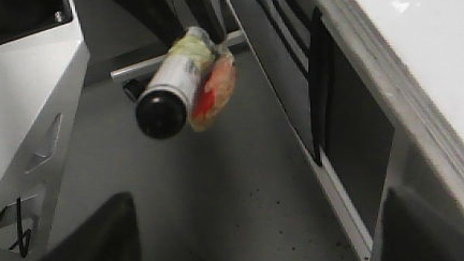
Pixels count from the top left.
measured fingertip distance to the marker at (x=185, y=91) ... 0.062 m
